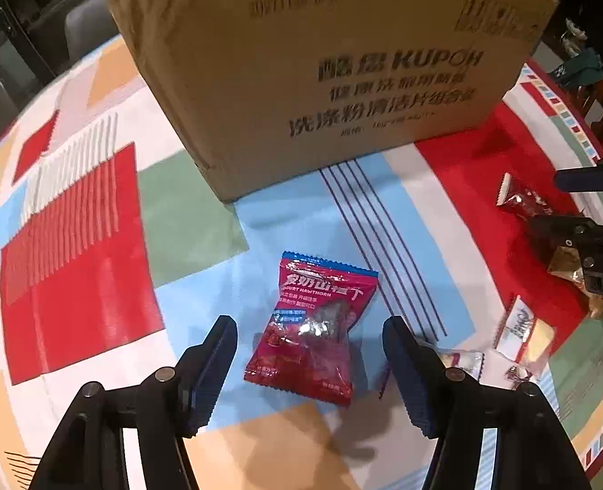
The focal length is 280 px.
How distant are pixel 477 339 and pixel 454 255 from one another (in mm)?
59

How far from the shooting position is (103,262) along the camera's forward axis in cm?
17.6

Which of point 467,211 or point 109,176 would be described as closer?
point 467,211

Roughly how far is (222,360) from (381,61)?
0.478 ft

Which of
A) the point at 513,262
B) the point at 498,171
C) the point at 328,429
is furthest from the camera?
the point at 498,171

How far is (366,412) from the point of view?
0.14 m

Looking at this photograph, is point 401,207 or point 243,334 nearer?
point 243,334

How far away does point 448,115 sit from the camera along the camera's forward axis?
16.4 centimetres

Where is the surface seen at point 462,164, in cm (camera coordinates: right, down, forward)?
(12.8, -6.5, 18.6)

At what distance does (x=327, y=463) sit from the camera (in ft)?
0.42

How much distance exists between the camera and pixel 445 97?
5.58 inches

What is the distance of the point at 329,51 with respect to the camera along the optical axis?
0.302 ft

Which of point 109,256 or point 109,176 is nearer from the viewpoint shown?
point 109,256

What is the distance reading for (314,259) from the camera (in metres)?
0.16

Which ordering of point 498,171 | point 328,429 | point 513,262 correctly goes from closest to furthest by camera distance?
point 328,429, point 513,262, point 498,171

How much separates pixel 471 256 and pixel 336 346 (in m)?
0.11

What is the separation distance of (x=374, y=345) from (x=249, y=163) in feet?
0.42

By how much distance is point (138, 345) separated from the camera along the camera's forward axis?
0.16 m

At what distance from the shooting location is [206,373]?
80 millimetres

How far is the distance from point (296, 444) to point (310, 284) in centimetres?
9.9

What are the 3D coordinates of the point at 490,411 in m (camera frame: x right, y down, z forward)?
(0.058, 0.051, 0.059)

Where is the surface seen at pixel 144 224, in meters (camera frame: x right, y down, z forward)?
(-0.118, -0.016, 0.183)

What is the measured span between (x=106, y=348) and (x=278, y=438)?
0.14 metres
